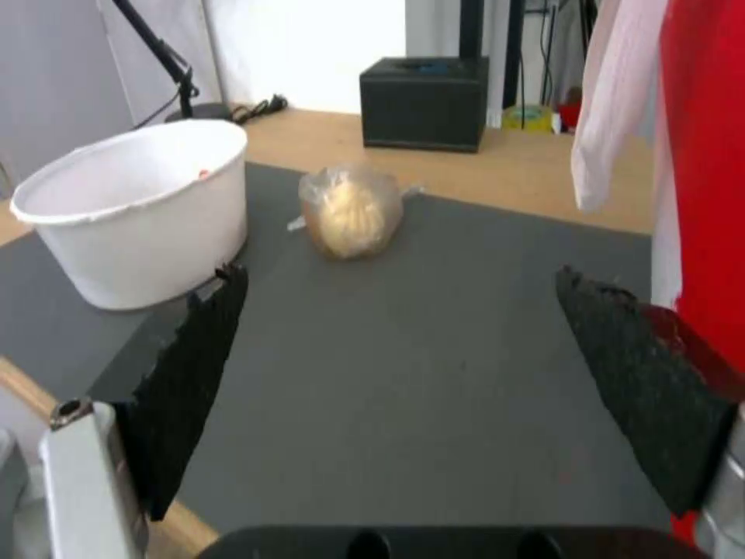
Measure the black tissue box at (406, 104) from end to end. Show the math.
True span ≈ 20.7 cm
Edge pixels: (361, 104), (486, 104)
Span in pixels = 486 − 361 = 125 px
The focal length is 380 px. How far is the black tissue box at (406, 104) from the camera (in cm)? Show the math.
Distance = focal length × true span ÷ span in pixels = 380 × 20.7 ÷ 125 = 62.9 cm
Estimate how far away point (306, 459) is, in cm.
27.3
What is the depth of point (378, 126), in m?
0.662
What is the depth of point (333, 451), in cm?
27.4
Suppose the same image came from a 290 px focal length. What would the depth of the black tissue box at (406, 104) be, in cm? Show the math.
Distance = focal length × true span ÷ span in pixels = 290 × 20.7 ÷ 125 = 48.0 cm
